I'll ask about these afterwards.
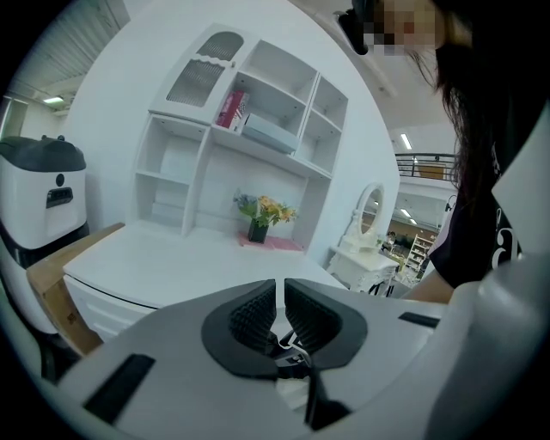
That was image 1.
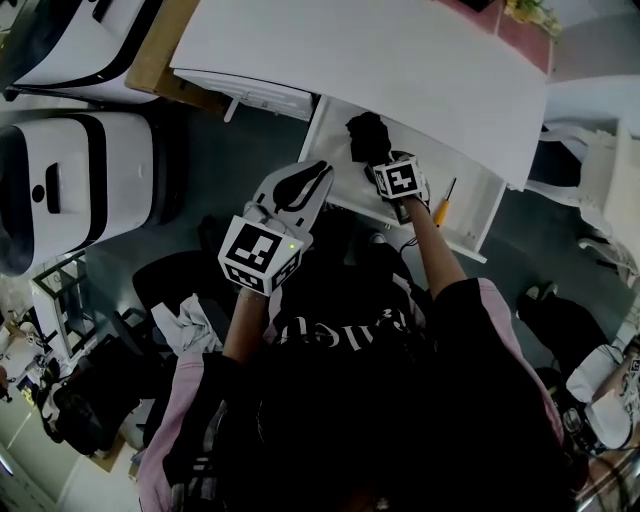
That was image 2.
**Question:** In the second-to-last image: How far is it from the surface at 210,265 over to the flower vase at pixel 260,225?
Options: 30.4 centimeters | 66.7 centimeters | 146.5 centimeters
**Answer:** 30.4 centimeters

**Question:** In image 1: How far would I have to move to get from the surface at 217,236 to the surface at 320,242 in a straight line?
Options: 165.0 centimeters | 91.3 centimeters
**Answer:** 91.3 centimeters

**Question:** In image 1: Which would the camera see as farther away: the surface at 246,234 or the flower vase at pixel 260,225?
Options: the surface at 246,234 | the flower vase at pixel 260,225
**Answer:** the surface at 246,234

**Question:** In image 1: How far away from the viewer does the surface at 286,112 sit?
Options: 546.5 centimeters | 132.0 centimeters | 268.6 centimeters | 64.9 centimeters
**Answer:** 64.9 centimeters

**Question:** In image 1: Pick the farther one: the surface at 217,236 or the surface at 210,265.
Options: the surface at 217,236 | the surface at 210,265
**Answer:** the surface at 217,236

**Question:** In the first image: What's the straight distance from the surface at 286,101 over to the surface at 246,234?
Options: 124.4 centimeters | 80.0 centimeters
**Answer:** 80.0 centimeters

